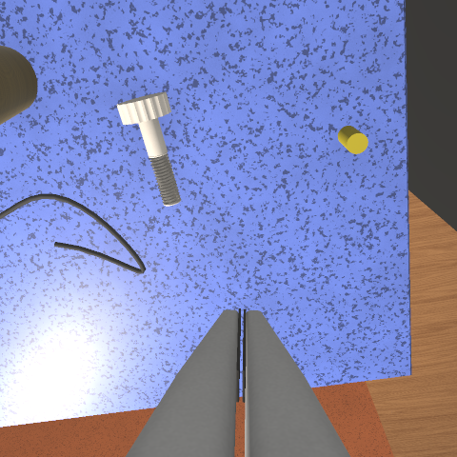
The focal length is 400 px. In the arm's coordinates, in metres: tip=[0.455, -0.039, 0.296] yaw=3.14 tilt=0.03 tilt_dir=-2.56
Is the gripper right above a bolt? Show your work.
Bolt: at (153, 139)
Going straight down, the gripper lands at: (238, 136)
Gap right in the picture ≈ -0.065 m
Gap up in the picture ≈ 0.003 m
Picture right, in the arm's axes = (cos(yaw), sin(yaw)) = (cos(3.14), sin(3.14)) = (-1.000, 0.002)
Picture up, in the arm's axes = (-sin(yaw), cos(yaw)) = (-0.002, -1.000)
Move = gap right * picture right + gap up * picture up = -0.065 * (-1.000, 0.002) + 0.003 * (-0.002, -1.000) = (0.065, -0.003) m
Goal = tip + move = (0.455, -0.039) + (0.065, -0.003) = (0.520, -0.042) m
Length of the move = sqrt(0.065^2 + (-0.003)^2) = 0.065 m
Lined up (within 0.02 m)? 0.065 >= 0.02, so no
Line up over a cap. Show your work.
Cap: at (352, 139)
Going straight down, the gripper lands at: (238, 136)
Gap right in the picture ≈ 0.085 m
Gap up in the picture ≈ 0.004 m
Picture right, in the arm's axes = (cos(yaw), sin(yaw)) = (cos(3.14), sin(3.14)) = (-1.000, 0.002)
Picture up, in the arm's axes = (-sin(yaw), cos(yaw)) = (-0.002, -1.000)
Move = gap right * picture right + gap up * picture up = 0.085 * (-1.000, 0.002) + 0.004 * (-0.002, -1.000) = (-0.085, -0.004) m
Goal = tip + move = (0.455, -0.039) + (-0.085, -0.004) = (0.370, -0.043) m
Length of the move = sqrt((-0.085)^2 + (-0.004)^2) = 0.085 m
Lined up before moving (within 0.02 m)? 0.085 >= 0.02, so no
